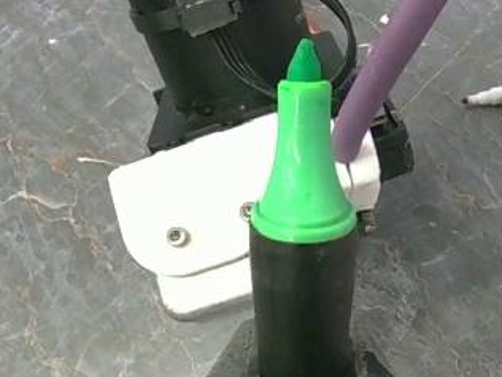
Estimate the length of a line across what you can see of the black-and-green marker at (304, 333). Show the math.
Actual size ≈ 1.5 cm
Edge pixels: (256, 332), (349, 335)
Size in the image = √((349 − 256)² + (335 − 332)²) = 93 px
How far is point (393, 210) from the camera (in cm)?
35.1
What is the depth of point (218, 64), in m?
0.23
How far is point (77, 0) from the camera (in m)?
0.48
